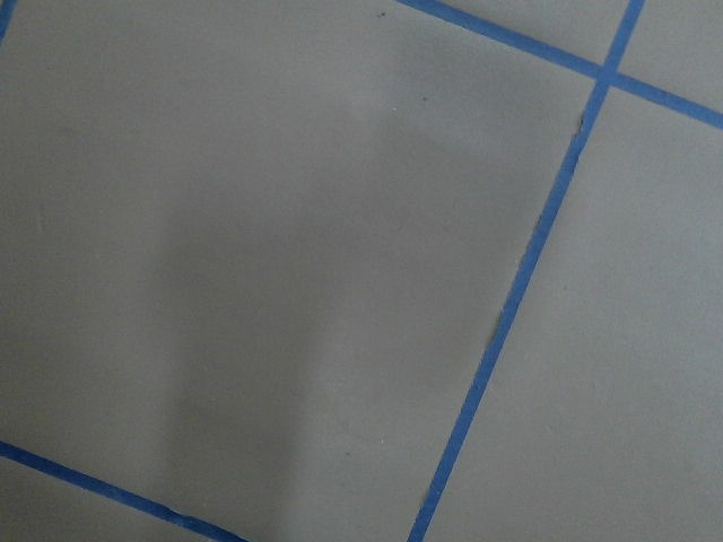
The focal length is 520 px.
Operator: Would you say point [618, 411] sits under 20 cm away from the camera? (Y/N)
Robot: N.
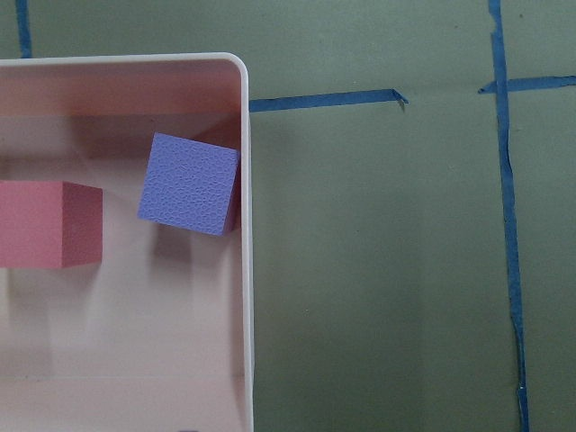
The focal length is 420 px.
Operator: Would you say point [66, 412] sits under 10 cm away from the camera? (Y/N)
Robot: N.
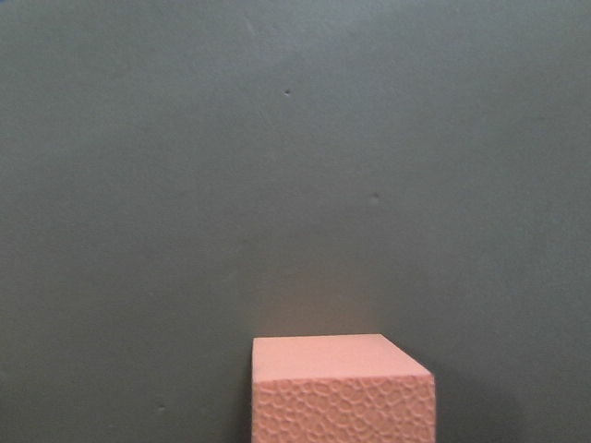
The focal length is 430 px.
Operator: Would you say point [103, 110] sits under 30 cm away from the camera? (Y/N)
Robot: Y.
